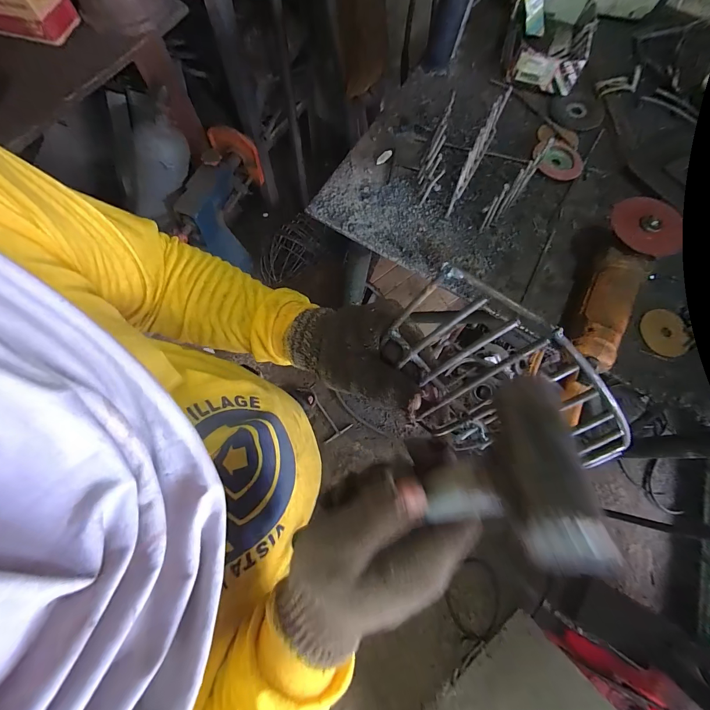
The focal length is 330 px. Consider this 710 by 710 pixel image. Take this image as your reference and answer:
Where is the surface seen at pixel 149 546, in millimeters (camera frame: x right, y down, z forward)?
(-106, 99, 171)

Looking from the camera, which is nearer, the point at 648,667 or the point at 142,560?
the point at 142,560

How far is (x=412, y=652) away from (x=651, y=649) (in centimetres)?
68.8

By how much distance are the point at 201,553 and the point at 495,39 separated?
0.953m

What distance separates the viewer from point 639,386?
19.05 inches

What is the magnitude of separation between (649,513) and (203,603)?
1.595m

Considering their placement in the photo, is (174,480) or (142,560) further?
(174,480)

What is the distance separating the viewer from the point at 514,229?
556 mm

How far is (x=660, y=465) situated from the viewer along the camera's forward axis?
1304 mm

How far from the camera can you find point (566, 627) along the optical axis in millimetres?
1092

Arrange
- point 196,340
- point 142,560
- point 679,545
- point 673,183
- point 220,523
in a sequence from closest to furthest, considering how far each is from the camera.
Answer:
point 142,560 < point 220,523 < point 196,340 < point 673,183 < point 679,545

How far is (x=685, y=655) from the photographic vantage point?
2.816ft

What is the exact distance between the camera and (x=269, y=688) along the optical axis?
7.62 inches

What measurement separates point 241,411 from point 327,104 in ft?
5.102

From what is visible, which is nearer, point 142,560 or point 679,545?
point 142,560

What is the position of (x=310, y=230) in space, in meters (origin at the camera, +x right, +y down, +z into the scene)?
(-0.192, -0.535, 1.431)

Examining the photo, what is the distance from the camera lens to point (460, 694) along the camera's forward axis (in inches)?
39.65

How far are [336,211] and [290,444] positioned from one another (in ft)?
1.231

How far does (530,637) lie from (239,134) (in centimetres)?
185.4

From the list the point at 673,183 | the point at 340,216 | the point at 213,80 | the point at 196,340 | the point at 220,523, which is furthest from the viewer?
the point at 213,80

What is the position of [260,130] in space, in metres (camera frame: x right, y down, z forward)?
(-0.353, -0.836, 1.238)

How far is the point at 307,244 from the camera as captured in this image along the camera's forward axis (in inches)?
57.64

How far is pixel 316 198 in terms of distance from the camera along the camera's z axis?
53.7 centimetres
